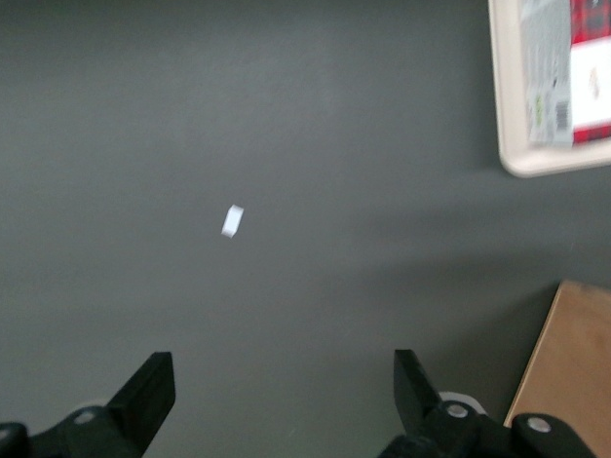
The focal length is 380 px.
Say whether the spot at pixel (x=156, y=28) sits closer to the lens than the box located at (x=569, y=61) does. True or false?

False.

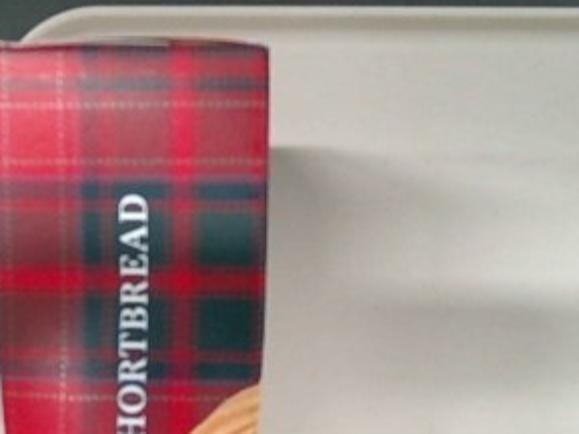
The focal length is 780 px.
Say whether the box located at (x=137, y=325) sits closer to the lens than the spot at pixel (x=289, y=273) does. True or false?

True.

